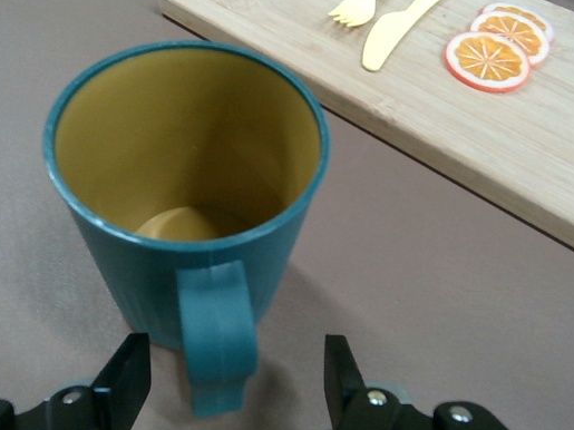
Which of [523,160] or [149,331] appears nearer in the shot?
[149,331]

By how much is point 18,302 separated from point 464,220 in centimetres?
22.9

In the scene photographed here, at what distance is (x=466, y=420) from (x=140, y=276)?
0.289ft

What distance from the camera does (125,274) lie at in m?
0.12

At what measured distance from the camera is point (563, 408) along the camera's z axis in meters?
0.19

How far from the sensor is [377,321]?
0.20 meters

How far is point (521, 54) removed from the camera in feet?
1.01

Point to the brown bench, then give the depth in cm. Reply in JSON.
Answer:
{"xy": [5, 36], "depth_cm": 28.0}

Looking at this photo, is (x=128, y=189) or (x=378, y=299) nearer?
(x=128, y=189)

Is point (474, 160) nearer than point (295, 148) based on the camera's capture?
No

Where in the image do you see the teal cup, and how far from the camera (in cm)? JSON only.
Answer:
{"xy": [187, 195], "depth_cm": 21.3}

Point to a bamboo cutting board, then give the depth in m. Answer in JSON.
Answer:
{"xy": [427, 100], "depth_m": 0.276}

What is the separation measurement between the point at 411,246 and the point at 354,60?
136mm

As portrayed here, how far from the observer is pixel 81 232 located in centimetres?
11.5

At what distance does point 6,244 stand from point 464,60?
0.30 m

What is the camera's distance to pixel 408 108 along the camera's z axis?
0.27m

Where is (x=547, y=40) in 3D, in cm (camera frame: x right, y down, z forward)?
(19.5, -13.1, 33.0)

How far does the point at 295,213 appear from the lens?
113 millimetres

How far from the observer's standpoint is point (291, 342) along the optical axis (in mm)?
192

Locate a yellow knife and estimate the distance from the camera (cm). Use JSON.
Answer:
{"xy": [410, 18], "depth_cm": 32.5}

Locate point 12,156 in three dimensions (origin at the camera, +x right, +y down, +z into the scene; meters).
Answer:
(-0.149, -0.032, 0.225)
